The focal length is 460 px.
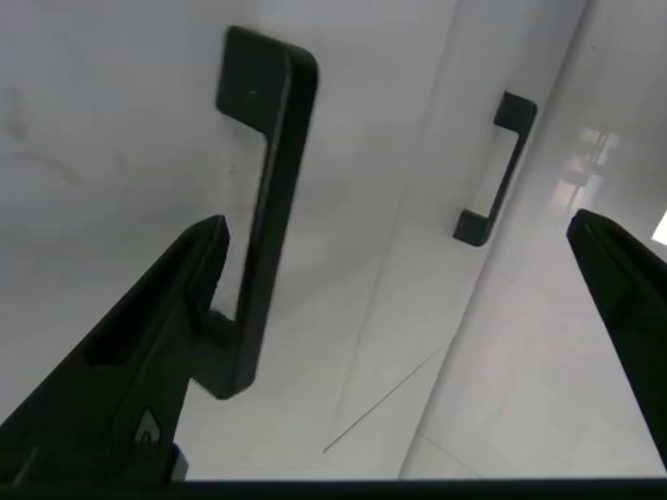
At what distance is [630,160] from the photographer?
1.258ft

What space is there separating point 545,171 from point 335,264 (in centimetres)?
30.1

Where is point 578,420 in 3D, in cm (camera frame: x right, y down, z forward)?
(25.2, 17.5, 44.5)

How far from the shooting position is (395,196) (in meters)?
0.236

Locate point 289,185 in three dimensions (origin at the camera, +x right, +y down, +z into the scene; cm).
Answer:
(-1.1, -1.7, 12.1)

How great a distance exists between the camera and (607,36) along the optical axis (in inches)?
14.88

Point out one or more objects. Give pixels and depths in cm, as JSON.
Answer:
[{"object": "black drawer handle", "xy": [267, 209], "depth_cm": 12.0}]

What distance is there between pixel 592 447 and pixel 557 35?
1.287ft

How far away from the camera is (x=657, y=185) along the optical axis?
0.374m

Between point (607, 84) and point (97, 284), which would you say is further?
point (607, 84)

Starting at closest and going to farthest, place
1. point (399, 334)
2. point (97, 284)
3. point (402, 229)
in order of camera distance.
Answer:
point (97, 284)
point (402, 229)
point (399, 334)

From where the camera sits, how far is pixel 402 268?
0.282m

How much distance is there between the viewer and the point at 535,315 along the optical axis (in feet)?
1.493

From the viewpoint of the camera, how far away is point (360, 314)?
0.262 metres

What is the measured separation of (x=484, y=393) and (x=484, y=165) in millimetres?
294

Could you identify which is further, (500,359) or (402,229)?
(500,359)

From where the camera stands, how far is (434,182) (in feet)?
0.880

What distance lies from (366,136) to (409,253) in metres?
0.109
